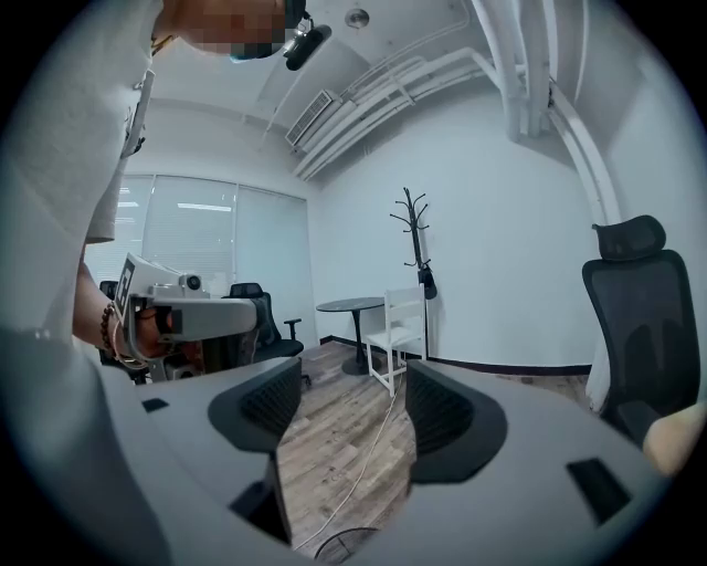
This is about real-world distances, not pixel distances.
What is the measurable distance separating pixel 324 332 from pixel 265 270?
4.145ft

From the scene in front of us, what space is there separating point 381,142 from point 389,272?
1598 millimetres

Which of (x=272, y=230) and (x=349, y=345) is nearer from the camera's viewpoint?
(x=272, y=230)

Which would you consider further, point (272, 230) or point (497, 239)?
point (272, 230)

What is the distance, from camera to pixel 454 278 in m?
1.299

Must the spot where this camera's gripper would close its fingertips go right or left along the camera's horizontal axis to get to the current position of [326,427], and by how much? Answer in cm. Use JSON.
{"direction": "left", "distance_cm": 16.6}

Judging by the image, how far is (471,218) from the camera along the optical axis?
1.154 metres

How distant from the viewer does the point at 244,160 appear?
1.693m

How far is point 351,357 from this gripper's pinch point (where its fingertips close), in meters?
1.933

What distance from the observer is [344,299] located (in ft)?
7.192

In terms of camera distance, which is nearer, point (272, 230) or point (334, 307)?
point (334, 307)

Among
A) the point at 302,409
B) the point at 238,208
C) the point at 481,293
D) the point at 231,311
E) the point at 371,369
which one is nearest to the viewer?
the point at 231,311

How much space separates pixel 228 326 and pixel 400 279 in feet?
5.392

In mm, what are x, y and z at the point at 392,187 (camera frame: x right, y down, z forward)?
(419, -1009, 1625)

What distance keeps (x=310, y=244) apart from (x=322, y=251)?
0.192m

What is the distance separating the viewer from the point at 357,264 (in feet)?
6.596

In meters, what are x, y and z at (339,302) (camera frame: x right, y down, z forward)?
(-0.147, 0.221, 1.752)

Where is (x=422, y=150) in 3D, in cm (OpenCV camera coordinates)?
(68.8, -130.3, 134.4)

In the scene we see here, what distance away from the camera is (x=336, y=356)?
1961mm

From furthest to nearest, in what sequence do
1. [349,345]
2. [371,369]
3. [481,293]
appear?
[349,345] > [371,369] > [481,293]

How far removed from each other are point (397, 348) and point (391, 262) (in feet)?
3.108

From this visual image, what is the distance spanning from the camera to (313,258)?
2.408 metres

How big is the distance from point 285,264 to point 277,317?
2.324 feet

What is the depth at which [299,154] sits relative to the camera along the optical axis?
220.2cm

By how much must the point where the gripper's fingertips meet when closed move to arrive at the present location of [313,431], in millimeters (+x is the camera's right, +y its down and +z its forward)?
(-244, 881, 709)

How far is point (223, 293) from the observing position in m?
1.589

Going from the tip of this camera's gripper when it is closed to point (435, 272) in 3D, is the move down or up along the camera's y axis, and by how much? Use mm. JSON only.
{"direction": "up", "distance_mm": 135}
